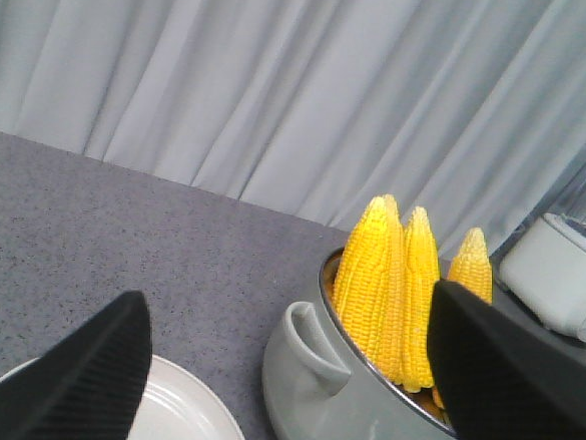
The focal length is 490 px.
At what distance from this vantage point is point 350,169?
848 mm

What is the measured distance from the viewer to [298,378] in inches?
15.73

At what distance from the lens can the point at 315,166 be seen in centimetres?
80.2

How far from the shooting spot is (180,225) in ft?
2.169

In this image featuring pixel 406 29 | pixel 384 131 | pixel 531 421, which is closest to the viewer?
pixel 531 421

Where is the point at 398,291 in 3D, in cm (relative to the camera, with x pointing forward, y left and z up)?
(47.2, -9.8, -6.6)

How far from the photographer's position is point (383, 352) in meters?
0.447

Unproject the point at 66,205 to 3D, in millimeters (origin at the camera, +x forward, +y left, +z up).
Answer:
(580, 264, 17)

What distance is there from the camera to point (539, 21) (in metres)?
0.770

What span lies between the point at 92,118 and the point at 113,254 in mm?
228

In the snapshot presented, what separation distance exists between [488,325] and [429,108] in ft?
2.493

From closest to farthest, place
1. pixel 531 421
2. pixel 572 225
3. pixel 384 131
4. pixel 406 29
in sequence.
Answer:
pixel 531 421
pixel 406 29
pixel 384 131
pixel 572 225

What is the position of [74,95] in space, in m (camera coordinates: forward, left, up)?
(0.643, 0.285, 0.162)

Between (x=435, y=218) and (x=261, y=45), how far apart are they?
49.8 cm

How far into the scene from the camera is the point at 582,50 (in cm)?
82.8

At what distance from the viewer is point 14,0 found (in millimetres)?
581

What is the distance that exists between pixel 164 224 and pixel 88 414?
572 millimetres

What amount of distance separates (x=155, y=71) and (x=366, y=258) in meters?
0.394

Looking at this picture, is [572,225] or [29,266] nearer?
[29,266]

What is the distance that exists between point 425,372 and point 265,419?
0.496 ft

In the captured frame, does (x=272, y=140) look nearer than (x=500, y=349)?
No

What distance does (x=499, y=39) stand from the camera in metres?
0.789

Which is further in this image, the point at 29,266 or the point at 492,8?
the point at 492,8
